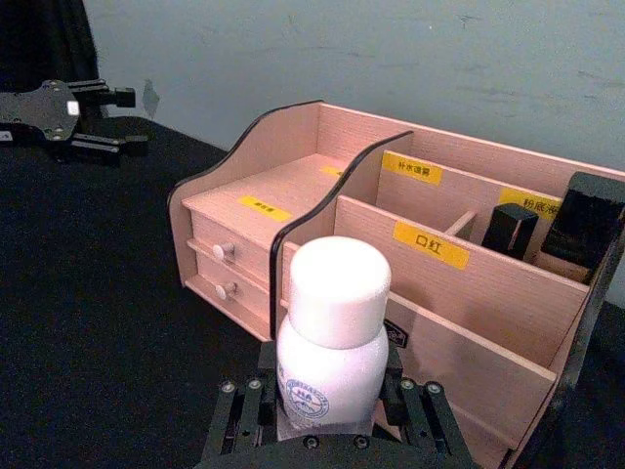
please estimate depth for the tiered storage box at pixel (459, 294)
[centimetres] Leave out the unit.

24.1

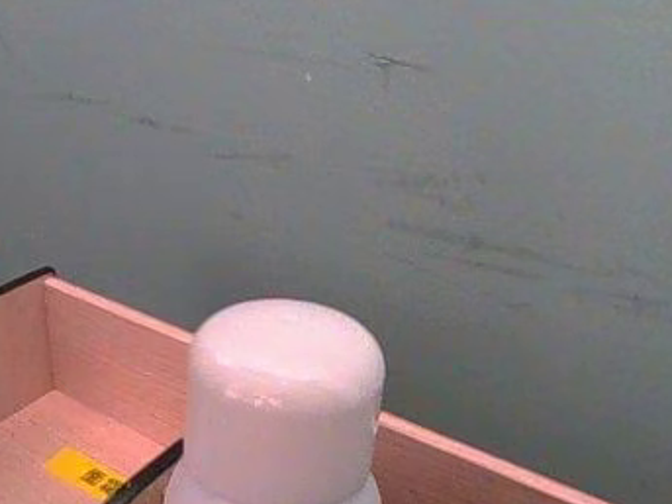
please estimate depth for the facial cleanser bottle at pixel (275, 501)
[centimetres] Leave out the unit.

12.0

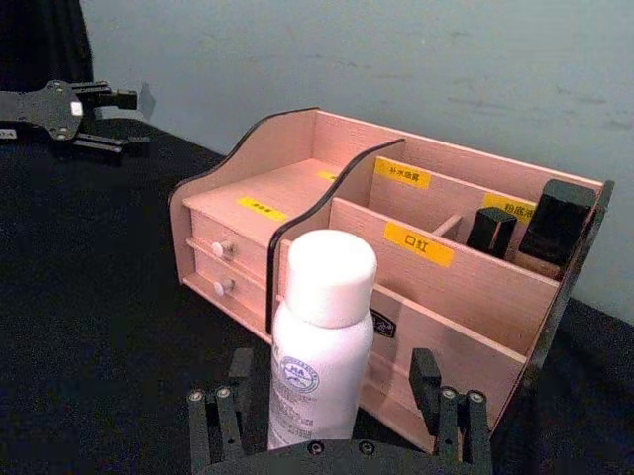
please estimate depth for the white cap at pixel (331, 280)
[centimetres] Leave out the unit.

14.0

